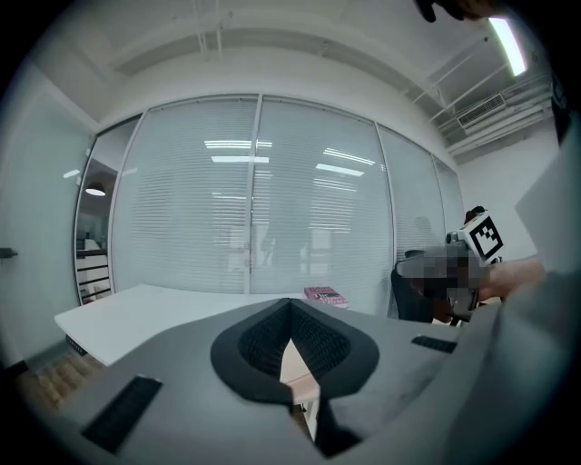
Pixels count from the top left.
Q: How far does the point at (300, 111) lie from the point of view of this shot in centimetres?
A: Approximately 92.2 cm.
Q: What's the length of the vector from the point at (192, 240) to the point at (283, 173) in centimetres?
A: Approximately 69.9 cm.
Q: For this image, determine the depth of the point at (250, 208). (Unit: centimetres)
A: Approximately 77.2 cm.
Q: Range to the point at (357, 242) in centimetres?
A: Approximately 90.9 cm.
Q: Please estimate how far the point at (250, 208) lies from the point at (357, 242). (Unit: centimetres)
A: Approximately 74.8 cm.
